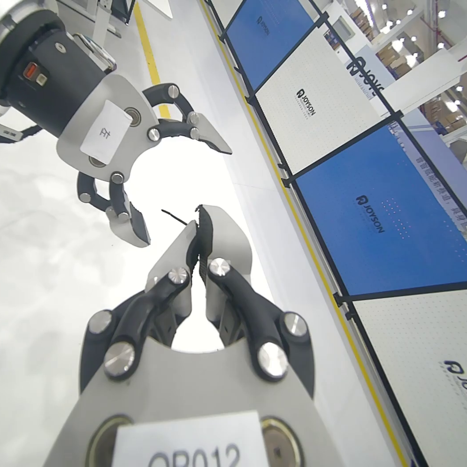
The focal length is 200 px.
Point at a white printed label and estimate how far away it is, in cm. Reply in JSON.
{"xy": [112, 124], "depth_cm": 13.6}
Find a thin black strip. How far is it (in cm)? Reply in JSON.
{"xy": [322, 18], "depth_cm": 183.4}
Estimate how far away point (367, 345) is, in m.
1.507
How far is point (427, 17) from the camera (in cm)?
267.4
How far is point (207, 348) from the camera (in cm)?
36.2
